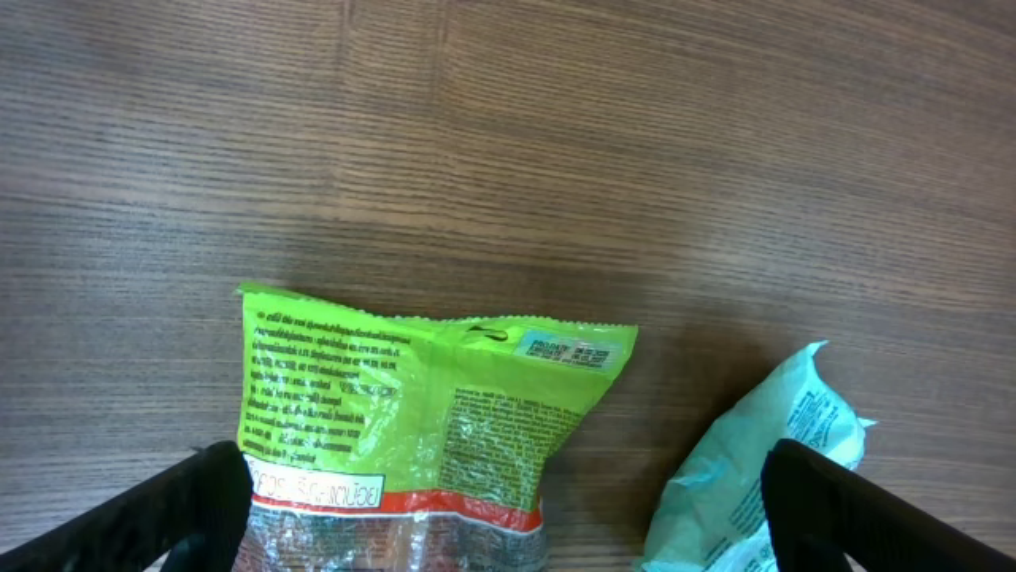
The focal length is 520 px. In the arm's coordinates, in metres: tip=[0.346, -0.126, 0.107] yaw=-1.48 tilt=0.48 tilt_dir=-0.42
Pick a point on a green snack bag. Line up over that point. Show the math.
Green snack bag: pixel (410, 413)
Going straight down, the gripper lands at: (443, 371)
Offset right in the picture: about -0.012 m
Offset up in the picture: about -0.015 m
Picture right, in the arm's axes = (cos(yaw), sin(yaw)) = (cos(-1.48), sin(-1.48)) = (0.091, -0.996)
Picture up, in the arm's axes = (-sin(yaw), cos(yaw)) = (0.996, 0.091)
Move = offset right * picture right + offset up * picture up = -0.012 * (0.091, -0.996) + (-0.015) * (0.996, 0.091) = (-0.016, 0.011) m
Goal = tip + move = (0.346, -0.126) + (-0.016, 0.011) = (0.330, -0.115) m
Length of the move = sqrt((-0.016)^2 + 0.011^2) = 0.019 m
Lined up already (within 0.02 m)? 0.019 < 0.02, so yes
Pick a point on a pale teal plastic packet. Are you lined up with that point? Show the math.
Pale teal plastic packet: pixel (710, 529)
Going straight down, the gripper lands at: (443, 371)
Offset right in the picture: about 0.111 m
Offset up in the picture: about -0.072 m
Picture right, in the arm's axes = (cos(yaw), sin(yaw)) = (cos(-1.48), sin(-1.48)) = (0.091, -0.996)
Picture up, in the arm's axes = (-sin(yaw), cos(yaw)) = (0.996, 0.091)
Move = offset right * picture right + offset up * picture up = 0.111 * (0.091, -0.996) + (-0.072) * (0.996, 0.091) = (-0.062, -0.117) m
Goal = tip + move = (0.346, -0.126) + (-0.062, -0.117) = (0.284, -0.243) m
Length of the move = sqrt((-0.062)^2 + (-0.117)^2) = 0.132 m
Lined up (within 0.02 m)? 0.132 >= 0.02, so no
